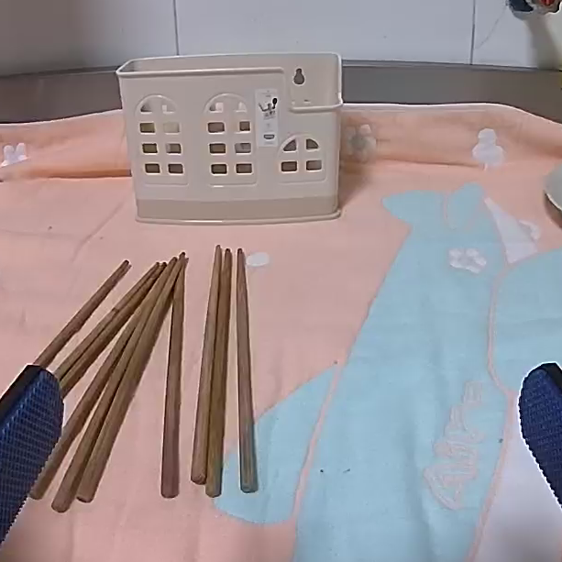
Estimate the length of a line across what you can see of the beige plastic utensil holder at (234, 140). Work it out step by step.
Physical size ~ 18.7 cm
Edges: (126, 142), (338, 136)
Apparent size = sqrt((338 - 126)**2 + (142 - 136)**2) = 212 px
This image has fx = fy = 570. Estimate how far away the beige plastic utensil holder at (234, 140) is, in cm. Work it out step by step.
Depth = focal length * physical size / apparent size = 570 * 18.7 / 212 = 50.3 cm
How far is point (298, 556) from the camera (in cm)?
22.3
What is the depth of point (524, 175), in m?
0.58
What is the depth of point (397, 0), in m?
0.57
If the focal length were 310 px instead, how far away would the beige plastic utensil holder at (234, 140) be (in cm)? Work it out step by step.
Depth = focal length * physical size / apparent size = 310 * 18.7 / 212 = 27.3 cm
